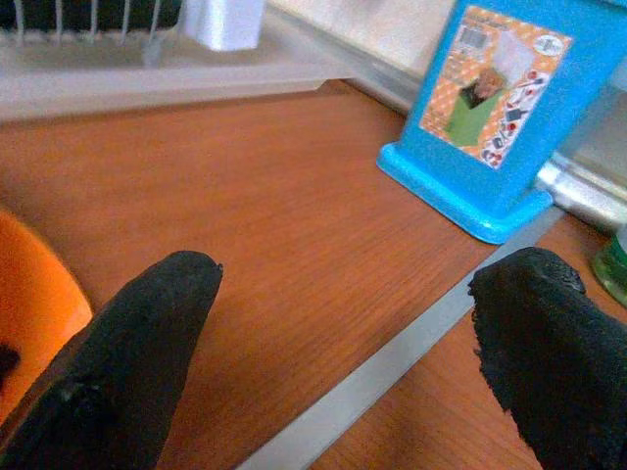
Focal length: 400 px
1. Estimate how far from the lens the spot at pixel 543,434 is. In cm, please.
7.1
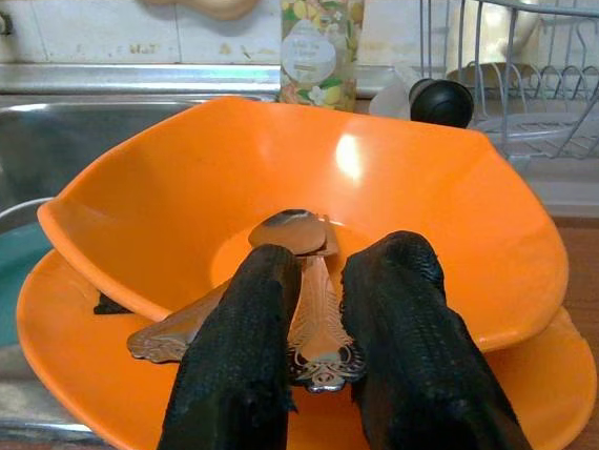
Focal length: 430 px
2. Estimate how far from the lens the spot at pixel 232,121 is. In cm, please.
25.1
